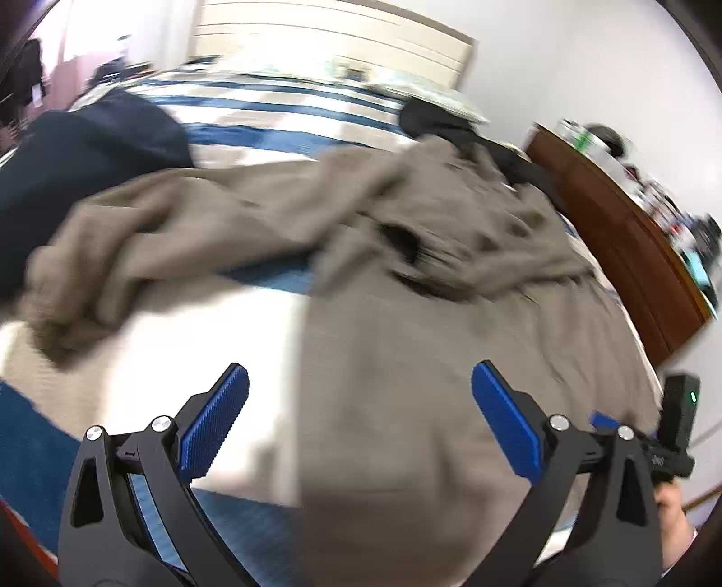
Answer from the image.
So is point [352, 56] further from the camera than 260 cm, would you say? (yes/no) no
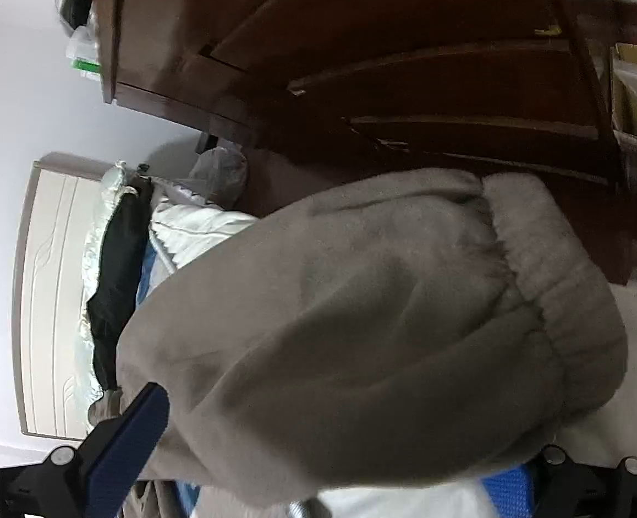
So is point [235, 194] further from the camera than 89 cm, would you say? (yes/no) yes
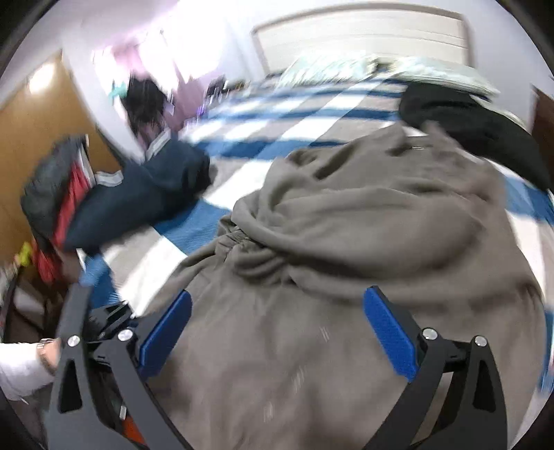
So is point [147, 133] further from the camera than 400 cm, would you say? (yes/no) no
